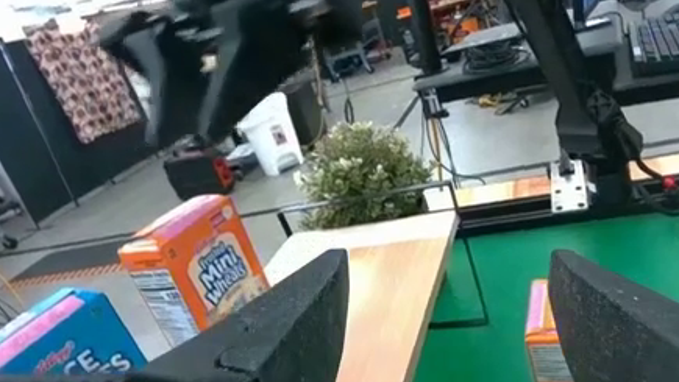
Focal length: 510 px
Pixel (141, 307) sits 2.77 meters from the camera.
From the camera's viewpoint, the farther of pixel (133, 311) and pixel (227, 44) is pixel (133, 311).
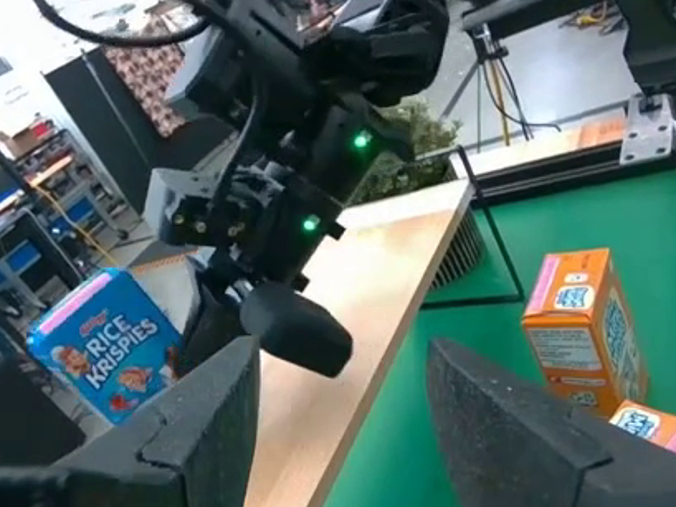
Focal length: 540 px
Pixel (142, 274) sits 3.76 meters from the camera.
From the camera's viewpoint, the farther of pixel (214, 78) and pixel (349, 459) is pixel (349, 459).
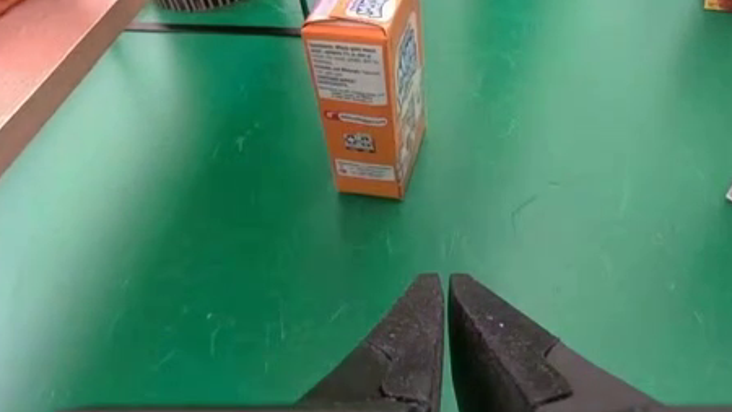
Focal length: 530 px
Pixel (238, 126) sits 0.39 meters from the camera.
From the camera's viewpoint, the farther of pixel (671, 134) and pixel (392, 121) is pixel (671, 134).
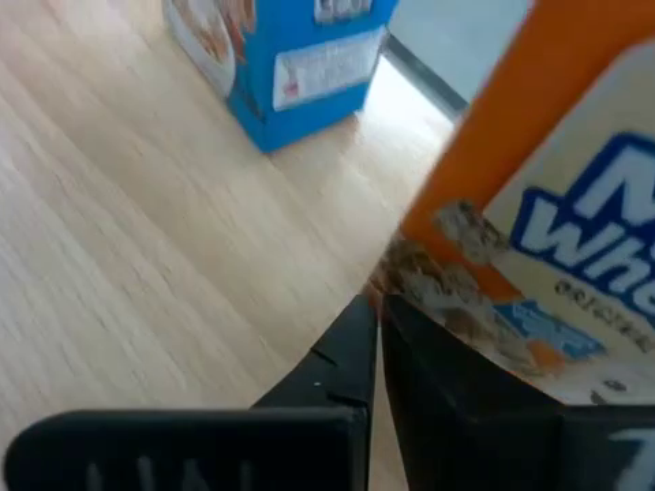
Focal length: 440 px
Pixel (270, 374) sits 0.12 meters from the camera.
